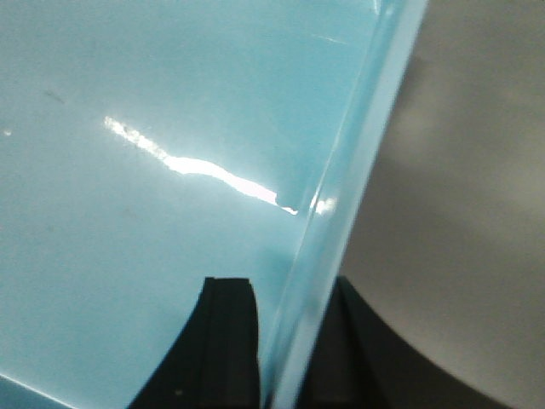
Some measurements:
How much further from the lens than the point at (249, 348) is the point at (263, 113)? Answer: 11.8 cm.
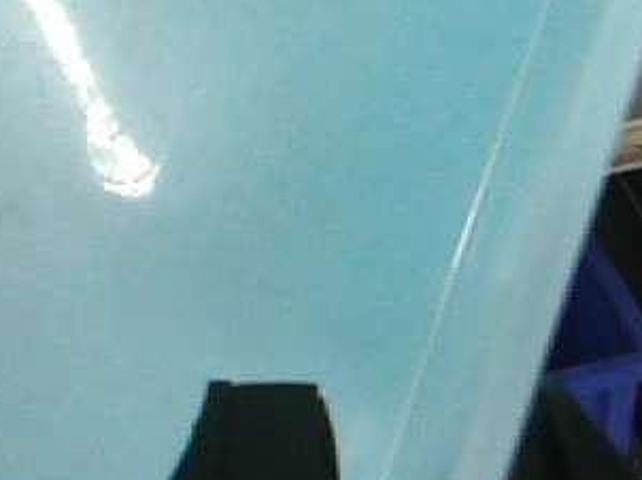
How much further from the lens than the point at (451, 326) is the point at (173, 410)? Answer: 2.7 cm.
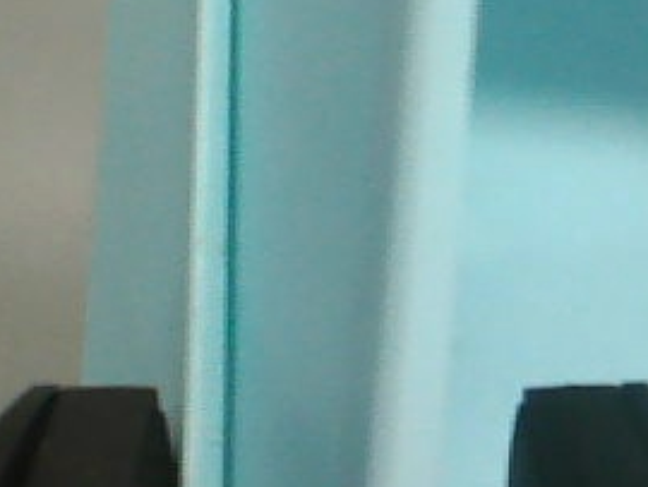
How much further from the lens than the point at (138, 423) is the point at (598, 356)? Answer: 11.8 cm.
